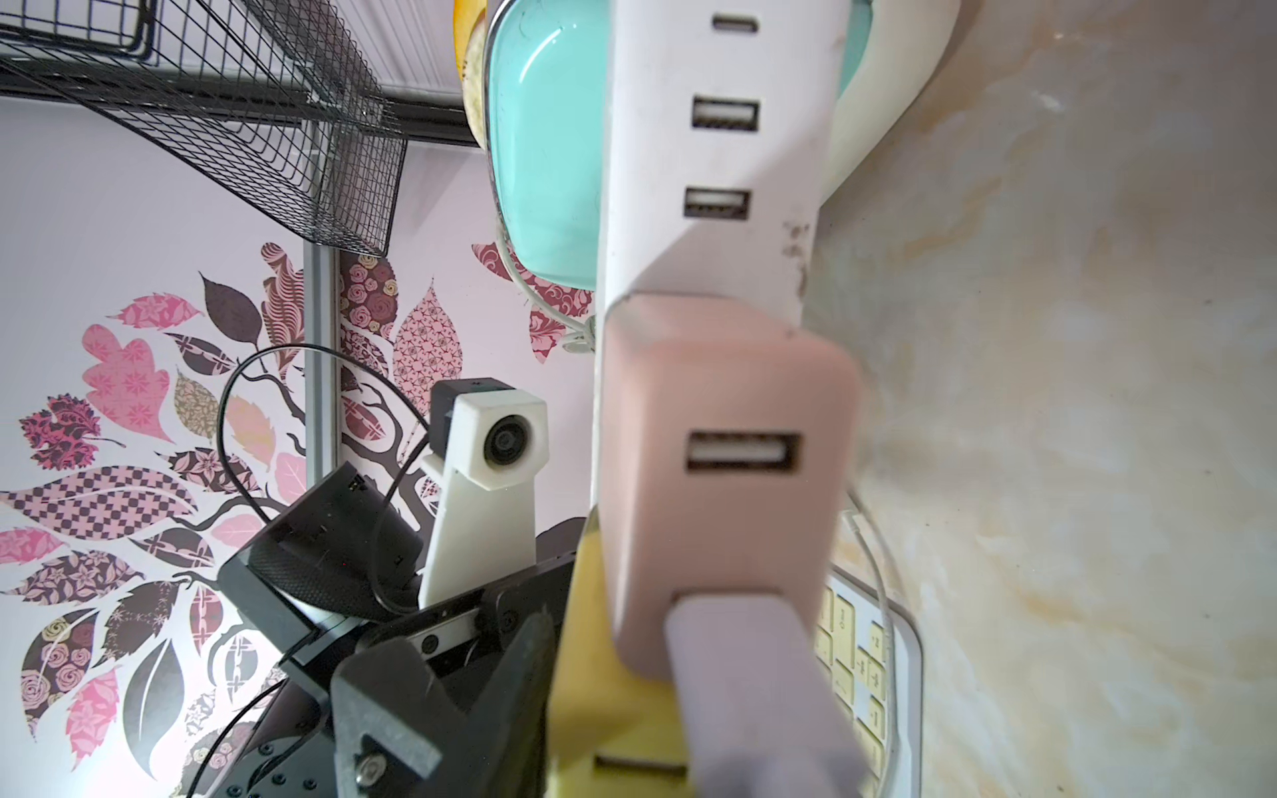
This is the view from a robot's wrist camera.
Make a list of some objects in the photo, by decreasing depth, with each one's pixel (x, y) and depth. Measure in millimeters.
yellow keyboard: [849, 641]; 233 mm
teal plastic container: [547, 60]; 182 mm

